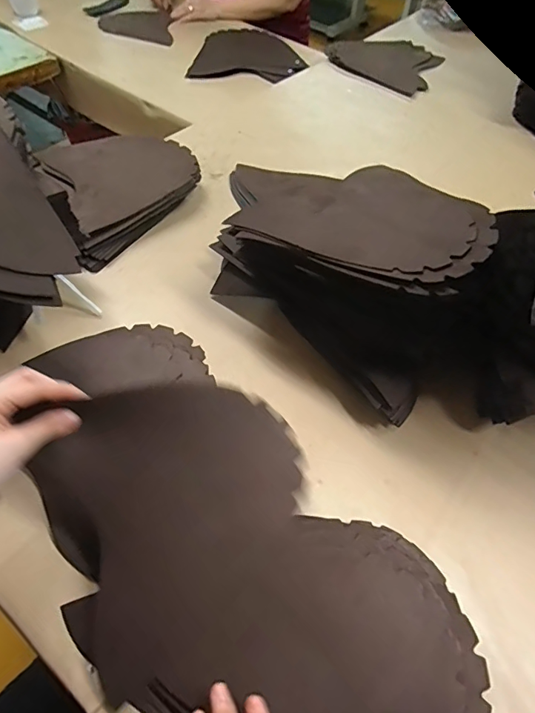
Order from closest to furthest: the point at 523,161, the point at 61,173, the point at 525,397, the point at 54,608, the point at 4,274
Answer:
the point at 54,608 → the point at 4,274 → the point at 525,397 → the point at 61,173 → the point at 523,161

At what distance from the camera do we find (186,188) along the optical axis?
0.701m

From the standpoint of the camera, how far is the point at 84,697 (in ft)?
1.172

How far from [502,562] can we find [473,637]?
8.4 cm

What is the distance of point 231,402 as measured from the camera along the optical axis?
43.7cm

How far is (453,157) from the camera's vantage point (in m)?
0.847

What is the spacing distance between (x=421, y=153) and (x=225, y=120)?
0.387 m

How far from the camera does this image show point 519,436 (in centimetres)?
51.4

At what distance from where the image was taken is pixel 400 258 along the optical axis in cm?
45.8

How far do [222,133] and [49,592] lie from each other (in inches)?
31.22

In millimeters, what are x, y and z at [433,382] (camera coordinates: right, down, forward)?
(194, 30, 526)

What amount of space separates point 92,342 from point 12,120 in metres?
0.257

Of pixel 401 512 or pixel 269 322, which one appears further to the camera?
pixel 269 322

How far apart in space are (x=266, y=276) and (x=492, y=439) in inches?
12.76

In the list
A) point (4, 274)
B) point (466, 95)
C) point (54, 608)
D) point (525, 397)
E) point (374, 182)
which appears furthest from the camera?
point (466, 95)

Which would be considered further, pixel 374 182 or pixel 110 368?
pixel 374 182

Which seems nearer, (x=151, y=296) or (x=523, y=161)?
(x=151, y=296)

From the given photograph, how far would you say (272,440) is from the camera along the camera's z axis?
0.444m

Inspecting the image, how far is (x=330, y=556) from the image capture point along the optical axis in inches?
15.84

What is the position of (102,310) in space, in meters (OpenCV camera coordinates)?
(-0.215, -0.059, 0.589)

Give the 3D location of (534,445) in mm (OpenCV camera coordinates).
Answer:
(302, 101, 510)

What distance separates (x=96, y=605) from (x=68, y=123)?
61.25 inches

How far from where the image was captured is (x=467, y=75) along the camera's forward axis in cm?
104.3
